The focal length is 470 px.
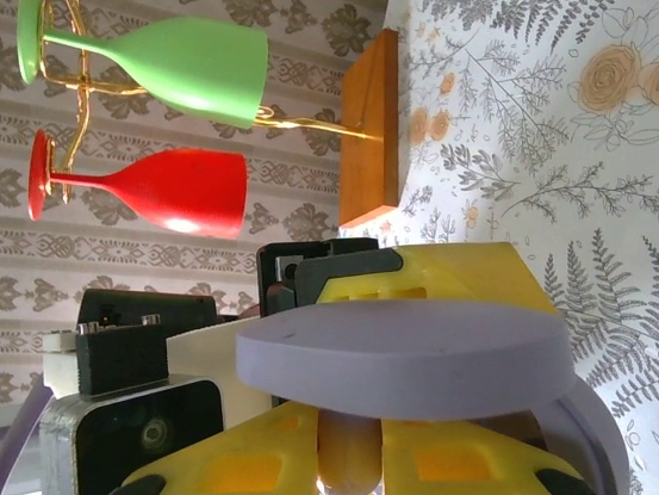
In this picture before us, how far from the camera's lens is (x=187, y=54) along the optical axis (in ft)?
1.161

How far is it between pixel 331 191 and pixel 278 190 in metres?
0.083

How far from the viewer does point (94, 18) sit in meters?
0.547

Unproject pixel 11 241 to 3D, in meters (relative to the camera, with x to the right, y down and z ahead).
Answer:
(-0.403, -0.008, 0.595)

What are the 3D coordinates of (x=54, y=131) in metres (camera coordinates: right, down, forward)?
(-0.336, -0.141, 0.571)

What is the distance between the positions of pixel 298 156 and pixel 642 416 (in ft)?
1.760

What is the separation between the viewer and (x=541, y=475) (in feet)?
0.201

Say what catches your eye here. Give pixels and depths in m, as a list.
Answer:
- orange wooden block (370, 130): 0.539 m

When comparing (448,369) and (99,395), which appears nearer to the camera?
(448,369)

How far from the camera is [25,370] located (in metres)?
0.652

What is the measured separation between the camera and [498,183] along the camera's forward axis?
355mm

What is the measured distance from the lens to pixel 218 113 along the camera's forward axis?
38.2cm

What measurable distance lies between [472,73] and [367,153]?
0.168 meters

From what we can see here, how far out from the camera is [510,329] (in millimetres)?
64

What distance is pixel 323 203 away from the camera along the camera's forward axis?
714 mm

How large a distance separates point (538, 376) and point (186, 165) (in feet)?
1.306

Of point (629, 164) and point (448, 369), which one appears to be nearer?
point (448, 369)

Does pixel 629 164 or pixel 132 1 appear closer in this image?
pixel 629 164
